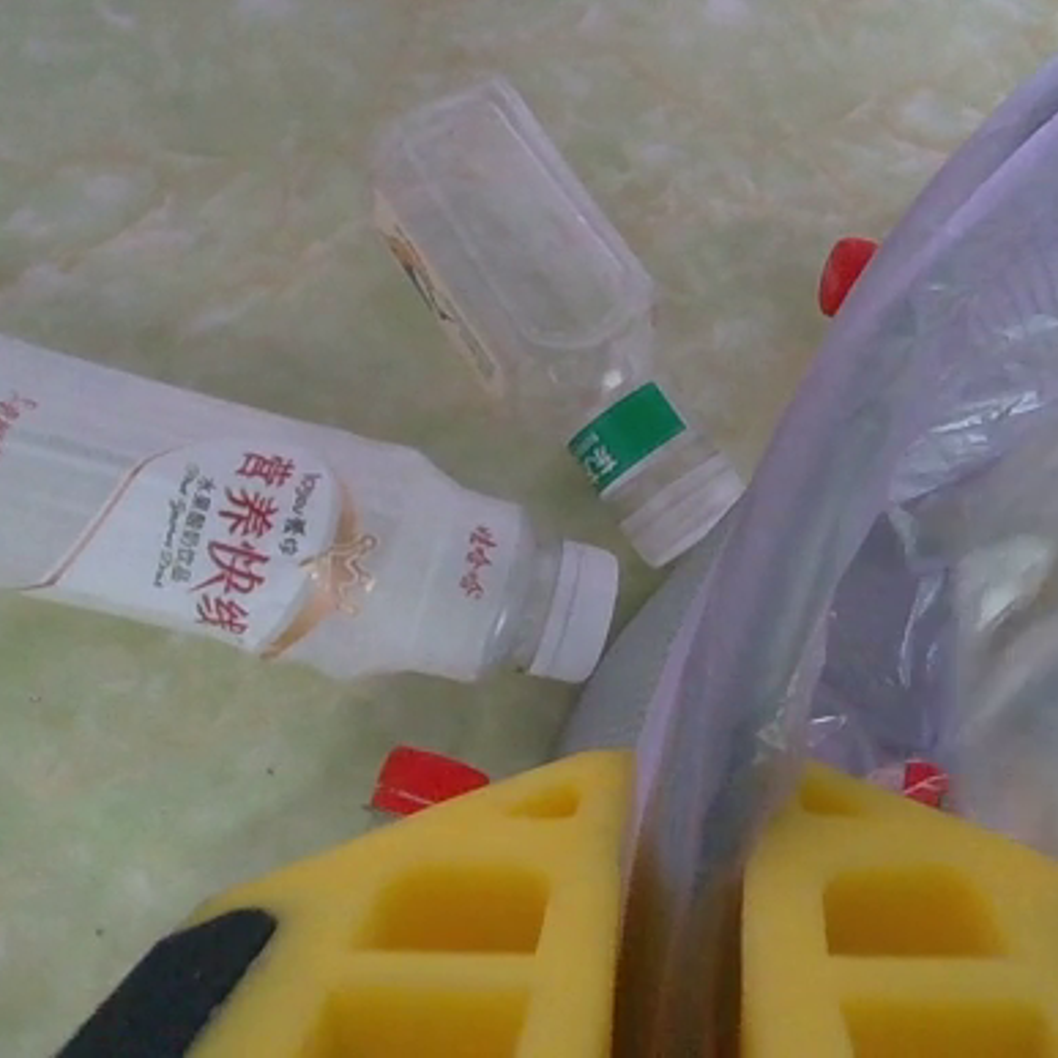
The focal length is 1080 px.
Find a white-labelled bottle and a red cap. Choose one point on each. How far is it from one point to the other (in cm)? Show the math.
White-labelled bottle: pixel (4, 463), depth ~ 26.8 cm
Red cap: pixel (419, 777), depth ~ 29.0 cm
Gap in the image plane ~ 13.2 cm
Depth gap = 29.0 - 26.8 = 2.2 cm
Total distance = sqrt(gap in the image plane**2 + depth gap**2) = sqrt(13.2**2 + 2.2**2) = 13.4 cm
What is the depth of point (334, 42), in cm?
40.0
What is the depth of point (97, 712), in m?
0.31
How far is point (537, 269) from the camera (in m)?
0.34
